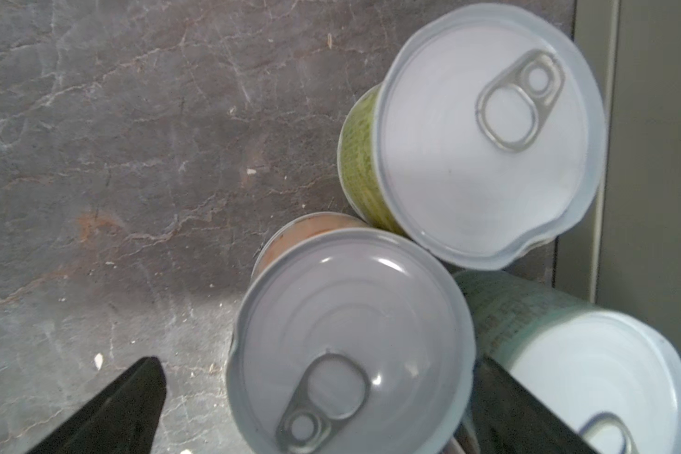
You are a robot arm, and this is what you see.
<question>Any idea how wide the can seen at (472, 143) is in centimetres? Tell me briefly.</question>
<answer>The physical width of the can seen at (472, 143) comes out to 7.5 cm.</answer>
